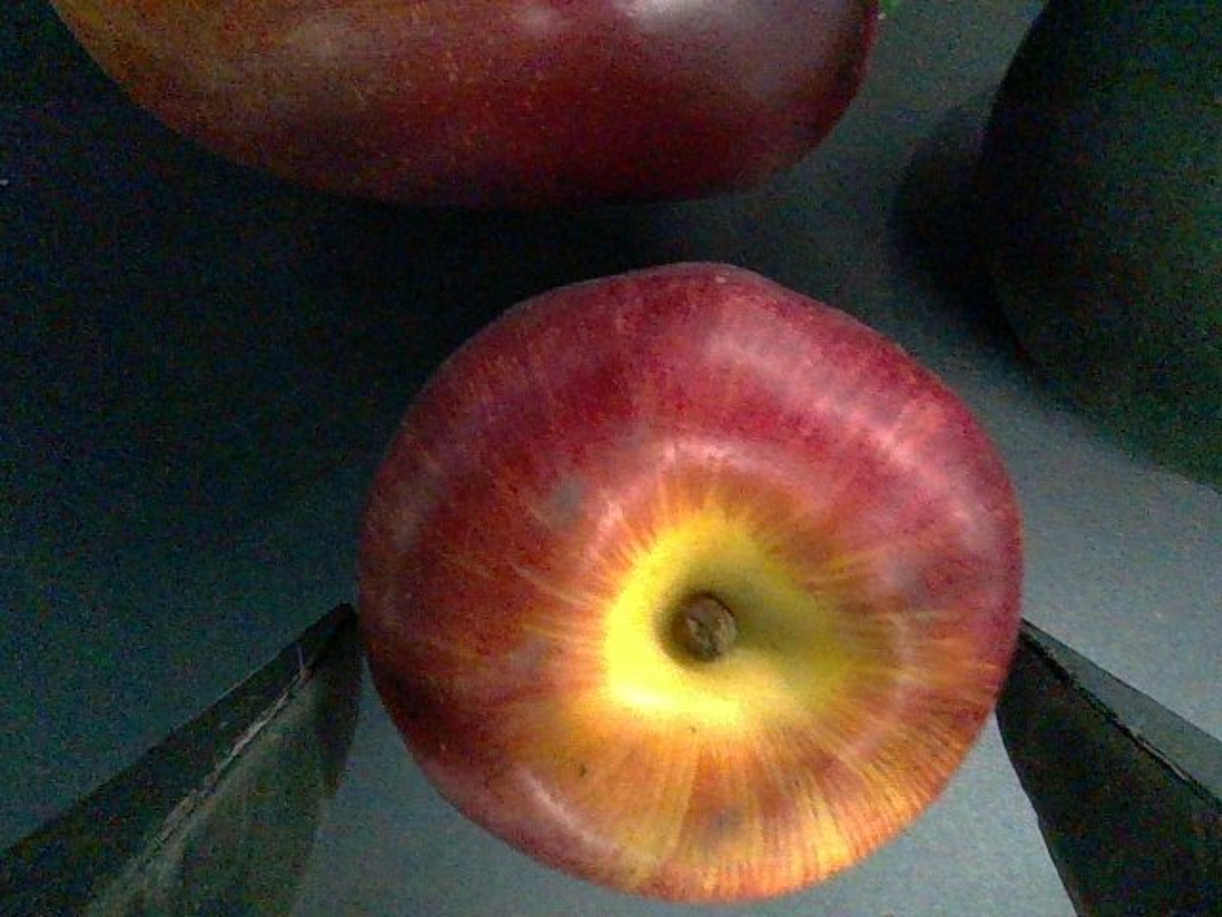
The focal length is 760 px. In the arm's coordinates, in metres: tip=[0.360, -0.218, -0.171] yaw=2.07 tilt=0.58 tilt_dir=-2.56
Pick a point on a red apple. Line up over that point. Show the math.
Red apple: at (688, 575)
Where the gripper would land: (670, 638)
Offset right in the image ≈ 0.000 m
Offset up in the image ≈ 0.010 m
Image right, in the arm's axes = (cos(yaw), sin(yaw)) = (cos(2.07), sin(2.07)) = (-0.479, 0.878)
Image up, in the arm's axes = (-sin(yaw), cos(yaw)) = (-0.878, -0.479)
Move = offset right × image right + offset up × image up = 0.000 × (-0.479, 0.878) + 0.010 × (-0.878, -0.479) = (-0.009, -0.005) m
New position = tip + move = (0.360, -0.218) + (-0.009, -0.005) = (0.351, -0.223) m
Length of the move = √((-0.009)² + (-0.005)²) = 0.010 m
Lined up before moving (within 0.02 m)? 0.010 < 0.02, so yes
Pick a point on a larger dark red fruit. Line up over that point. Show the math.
Larger dark red fruit: at (480, 98)
Where the gripper would land: (670, 638)
Offset right in the image ≈ -0.023 m
Offset up in the image ≈ 0.063 m
Image right, in the arm's axes = (cos(yaw), sin(yaw)) = (cos(2.07), sin(2.07)) = (-0.479, 0.878)
Image up, in the arm's axes = (-sin(yaw), cos(yaw)) = (-0.878, -0.479)
Move = offset right × image right + offset up × image up = -0.023 × (-0.479, 0.878) + 0.063 × (-0.878, -0.479) = (-0.044, -0.050) m
New position = tip + move = (0.360, -0.218) + (-0.044, -0.050) = (0.316, -0.268) m
Length of the move = √((-0.044)² + (-0.050)²) = 0.067 m
Lined up before moving (within 0.02 m)? 0.067 ≥ 0.02, so no
